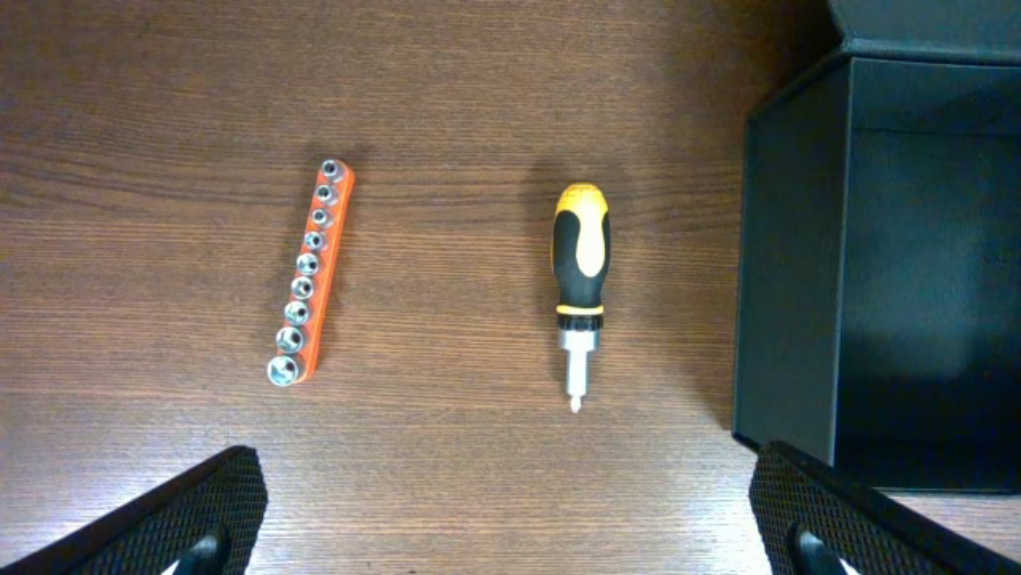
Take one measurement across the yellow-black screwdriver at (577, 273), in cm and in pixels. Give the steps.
Actual size ≈ 10.6 cm
Edge pixels: (566, 386), (587, 184)
Size in the image = √((587 - 566)² + (386 - 184)²) = 203 px
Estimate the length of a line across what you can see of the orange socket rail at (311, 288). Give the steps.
Actual size ≈ 12.0 cm
Edge pixels: (287, 386), (344, 163)
Size in the image = √((344 - 287)² + (386 - 163)²) = 230 px
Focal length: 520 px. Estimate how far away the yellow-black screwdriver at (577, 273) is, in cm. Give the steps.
Distance from the camera = focal length · actual size / size in the image = 520 · 10.6 / 203 = 27.2 cm
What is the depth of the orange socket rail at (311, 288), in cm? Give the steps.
Distance from the camera = focal length · actual size / size in the image = 520 · 12.0 / 230 = 27.1 cm
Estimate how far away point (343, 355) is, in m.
0.285
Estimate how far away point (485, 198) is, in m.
0.288
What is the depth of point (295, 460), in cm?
28.5
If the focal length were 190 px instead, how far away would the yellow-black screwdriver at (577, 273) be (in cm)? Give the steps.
Distance from the camera = focal length · actual size / size in the image = 190 · 10.6 / 203 = 9.9 cm
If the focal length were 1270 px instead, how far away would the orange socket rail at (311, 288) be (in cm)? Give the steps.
Distance from the camera = focal length · actual size / size in the image = 1270 · 12.0 / 230 = 66.3 cm
